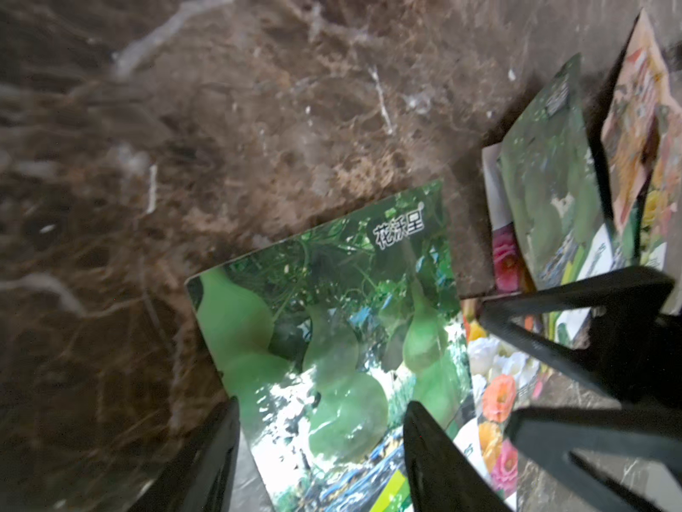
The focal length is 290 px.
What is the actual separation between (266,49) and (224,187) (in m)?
0.04

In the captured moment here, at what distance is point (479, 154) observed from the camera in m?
0.16

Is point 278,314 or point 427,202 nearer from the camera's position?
point 278,314

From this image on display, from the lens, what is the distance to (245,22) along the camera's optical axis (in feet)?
0.28

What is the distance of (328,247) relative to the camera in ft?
0.35

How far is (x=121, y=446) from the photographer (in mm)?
77

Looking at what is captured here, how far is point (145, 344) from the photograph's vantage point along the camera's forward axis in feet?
0.26

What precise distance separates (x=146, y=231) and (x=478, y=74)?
0.557 feet

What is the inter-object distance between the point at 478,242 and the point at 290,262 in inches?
4.69

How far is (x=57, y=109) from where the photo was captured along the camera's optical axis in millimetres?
63

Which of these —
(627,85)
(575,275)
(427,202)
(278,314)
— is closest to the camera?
(278,314)

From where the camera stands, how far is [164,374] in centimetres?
8.2

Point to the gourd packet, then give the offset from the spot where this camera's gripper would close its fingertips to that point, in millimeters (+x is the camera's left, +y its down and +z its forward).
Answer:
(322, 319), offset (-1, -27, 14)

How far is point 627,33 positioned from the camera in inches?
10.69

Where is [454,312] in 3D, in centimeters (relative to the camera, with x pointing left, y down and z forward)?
(-5.7, 2.7, 15.2)

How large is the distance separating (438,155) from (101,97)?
13.2cm

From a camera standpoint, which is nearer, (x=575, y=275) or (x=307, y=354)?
(x=307, y=354)

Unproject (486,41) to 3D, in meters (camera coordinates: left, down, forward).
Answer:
(-0.076, -0.105, 0.157)
